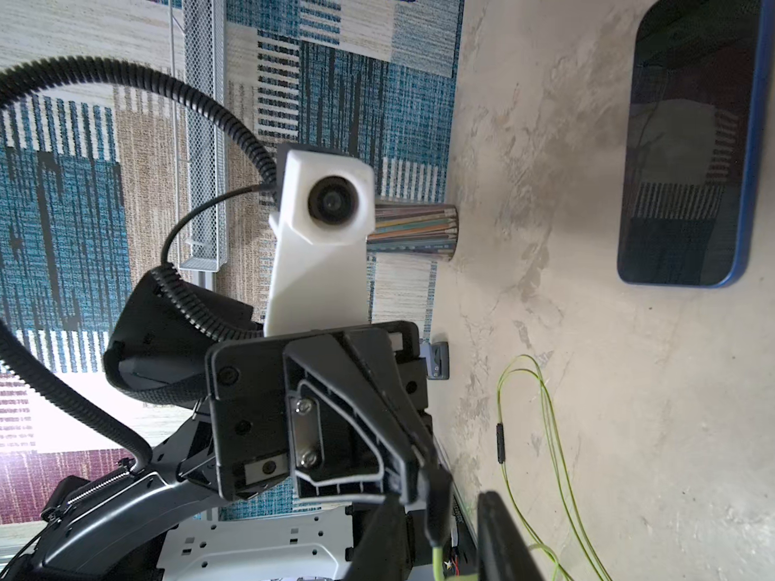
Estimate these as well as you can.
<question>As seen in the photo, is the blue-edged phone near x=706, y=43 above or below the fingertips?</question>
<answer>above</answer>
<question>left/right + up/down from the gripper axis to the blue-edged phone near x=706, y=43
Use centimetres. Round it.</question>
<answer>13 cm right, 12 cm up</answer>
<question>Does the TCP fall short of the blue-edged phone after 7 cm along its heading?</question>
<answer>yes</answer>
